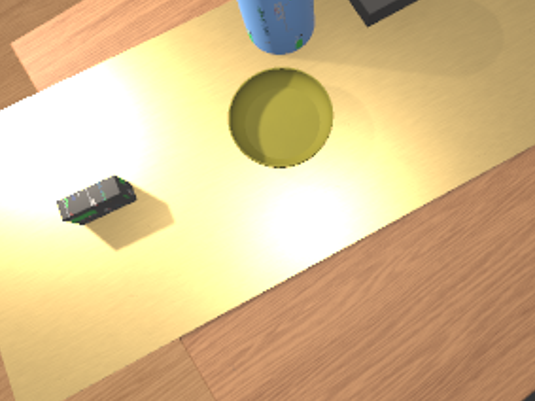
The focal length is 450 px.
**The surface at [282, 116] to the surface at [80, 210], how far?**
0.209 m

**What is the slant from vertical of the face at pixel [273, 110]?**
90 deg

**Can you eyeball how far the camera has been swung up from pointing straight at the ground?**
12 deg

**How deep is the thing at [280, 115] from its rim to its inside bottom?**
0.021 m

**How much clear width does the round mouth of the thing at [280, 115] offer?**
0.100 m

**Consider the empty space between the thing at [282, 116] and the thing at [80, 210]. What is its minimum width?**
0.112 m

